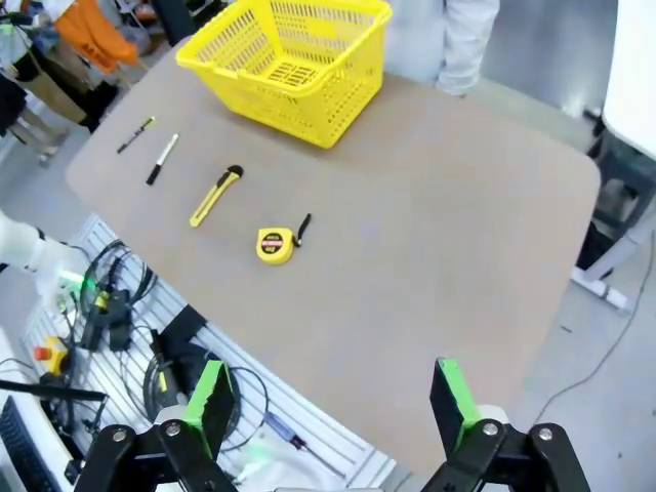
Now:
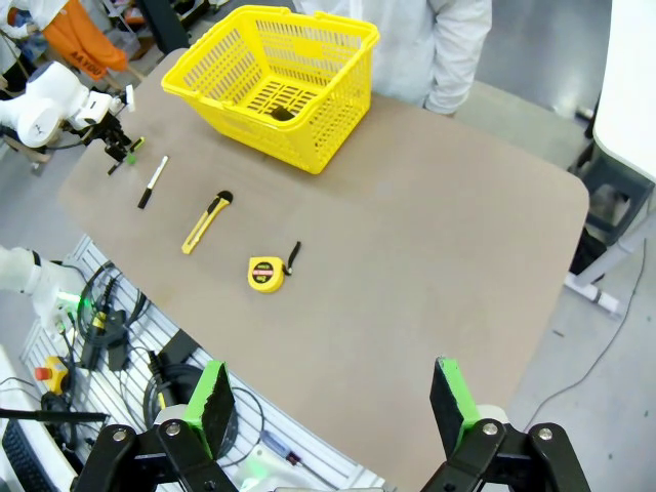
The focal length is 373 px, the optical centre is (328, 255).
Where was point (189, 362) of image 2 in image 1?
[192, 341]
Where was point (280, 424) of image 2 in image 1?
[284, 405]
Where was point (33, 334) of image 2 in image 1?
[34, 316]
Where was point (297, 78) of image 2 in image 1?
[310, 59]
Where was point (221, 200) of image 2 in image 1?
[231, 174]
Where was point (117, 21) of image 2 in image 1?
[128, 17]
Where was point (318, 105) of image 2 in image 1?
[332, 72]
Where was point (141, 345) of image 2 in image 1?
[144, 325]
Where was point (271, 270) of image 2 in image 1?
[280, 240]
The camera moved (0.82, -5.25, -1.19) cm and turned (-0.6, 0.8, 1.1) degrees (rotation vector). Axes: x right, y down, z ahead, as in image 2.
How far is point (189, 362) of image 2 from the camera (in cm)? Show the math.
Same point in image 1: (192, 341)
Lens distortion: too large to triangulate
Estimated depth ≈ 75.0 cm
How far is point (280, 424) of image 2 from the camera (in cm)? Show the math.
Same point in image 1: (284, 405)
Lens distortion: too large to triangulate
Estimated depth ≈ 66.7 cm
